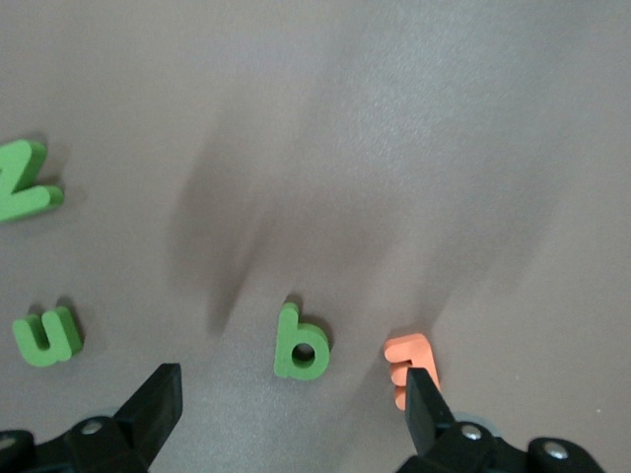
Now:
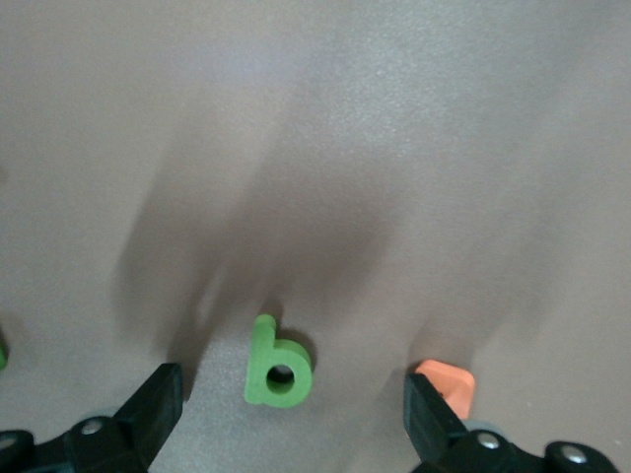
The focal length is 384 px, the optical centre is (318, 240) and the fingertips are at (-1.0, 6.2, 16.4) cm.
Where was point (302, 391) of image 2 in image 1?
[321, 367]
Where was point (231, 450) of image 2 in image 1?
[263, 420]
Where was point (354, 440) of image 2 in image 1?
[361, 413]
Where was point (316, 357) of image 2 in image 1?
[333, 338]
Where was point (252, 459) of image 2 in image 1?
[281, 428]
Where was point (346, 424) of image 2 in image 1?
[355, 398]
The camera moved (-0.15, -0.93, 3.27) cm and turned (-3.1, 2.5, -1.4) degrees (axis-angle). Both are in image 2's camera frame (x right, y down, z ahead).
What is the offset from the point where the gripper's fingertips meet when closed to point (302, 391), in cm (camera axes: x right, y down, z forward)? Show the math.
Same point in image 1: (321, 367)
Lens distortion: small
Corrected for the turn = (321, 367) rotated by (3.1, -2.5, 1.4) degrees = (302, 344)
Parallax in y = 344 - 391 = -47 px
Pixels from centre = 344 - 240 = 104 px
Depth = (focal length × move down - pixels from centre × move ahead) / parallax = (384 × (-0.93) - 104 × 3.27) / (-47) = (-357.12 - 340.08) / (-47) = -697.2 / (-47) = 14.8 cm
Right of the camera = (x - centre x) × depth / focal length = (302 - 318) × 14.8 / 384 = -0.6 cm
Down from the camera = (y - centre y) × depth / focal length = (391 - 240) × 14.8 / 384 = 5.8 cm
Offset = (right, down, depth) - fingertips = (-0.6, 5.8, 14.8) - (-1.0, 6.2, 16.4) = (0.4, -0.4, -1.6) cm
Between the fingers? yes
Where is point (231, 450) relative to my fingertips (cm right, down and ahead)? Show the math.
Same point in image 1: (263, 420)
Lens distortion: small
Corrected for the turn = (263, 420) rotated by (3.1, -2.5, 1.4) degrees = (243, 395)
Parallax in y = 395 - 450 = -55 px
Pixels from centre = 395 - 240 = 155 px
Depth = (focal length × move down - pixels from centre × move ahead) / parallax = (384 × (-0.93) - 155 × 3.27) / (-55) = (-357.12 - 506.85) / (-55) = -863.97 / (-55) = 15.7 cm
Right of the camera = (x - centre x) × depth / focal length = (231 - 318) × 15.7 / 384 = -3.6 cm
Down from the camera = (y - centre y) × depth / focal length = (450 - 240) × 15.7 / 384 = 8.6 cm
Offset = (right, down, depth) - fingertips = (-3.6, 8.6, 15.7) - (-1.0, 6.2, 16.4) = (-2.6, 2.4, -0.7) cm
Between the fingers? no
